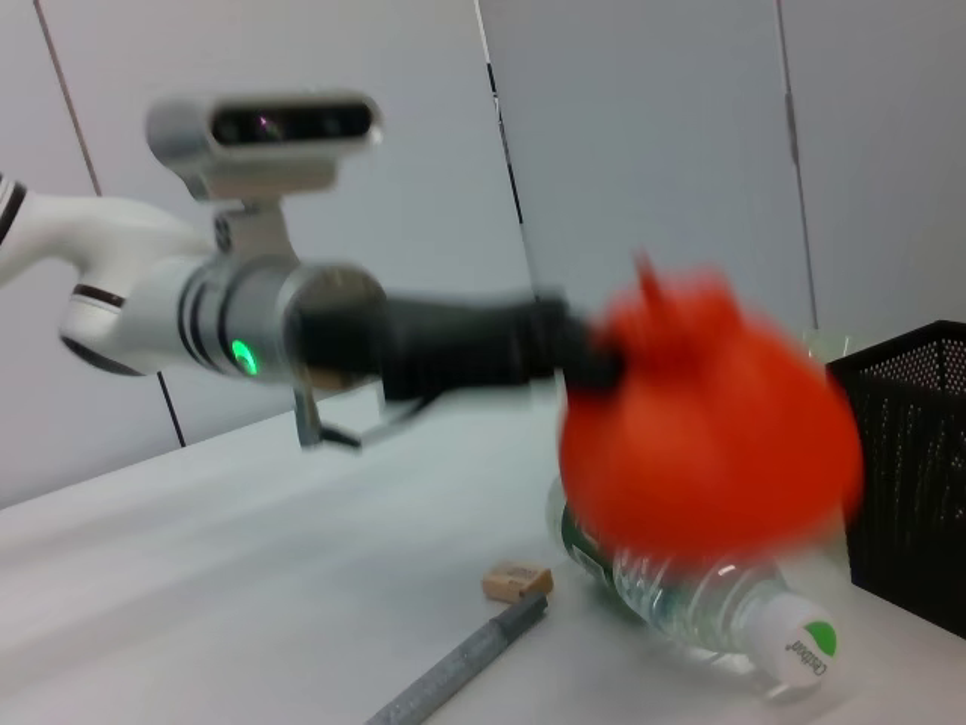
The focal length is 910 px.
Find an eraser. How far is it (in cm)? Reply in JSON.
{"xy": [518, 580], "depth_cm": 47.4}
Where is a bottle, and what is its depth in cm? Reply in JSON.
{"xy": [701, 603], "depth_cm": 37.7}
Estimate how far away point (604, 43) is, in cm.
78.5
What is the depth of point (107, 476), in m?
0.841
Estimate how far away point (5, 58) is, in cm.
76.9
